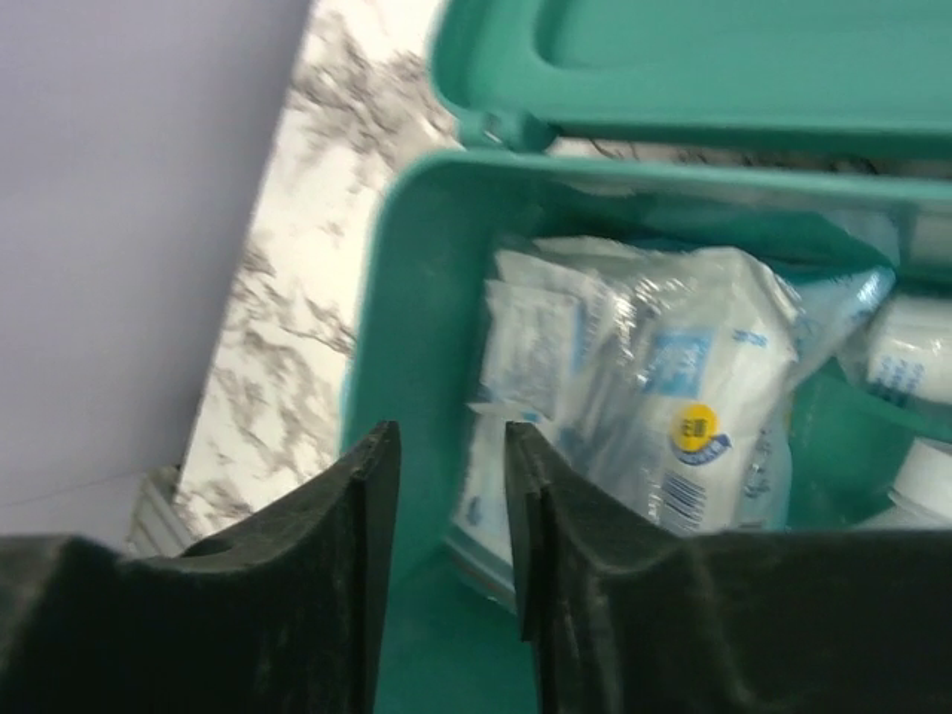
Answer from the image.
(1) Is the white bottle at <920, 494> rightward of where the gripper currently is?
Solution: Yes.
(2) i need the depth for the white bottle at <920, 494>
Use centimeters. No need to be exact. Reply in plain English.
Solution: That's 16 centimeters.
